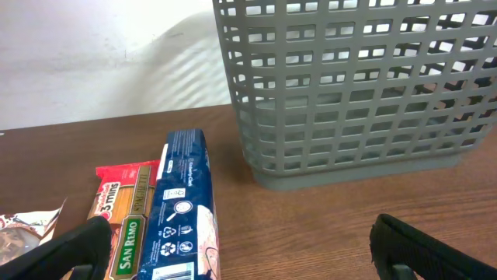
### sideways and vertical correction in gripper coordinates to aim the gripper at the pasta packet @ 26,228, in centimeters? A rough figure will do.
Go 26 cm left and 15 cm down.

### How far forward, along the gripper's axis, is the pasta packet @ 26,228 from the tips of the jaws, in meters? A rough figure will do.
0.15 m.

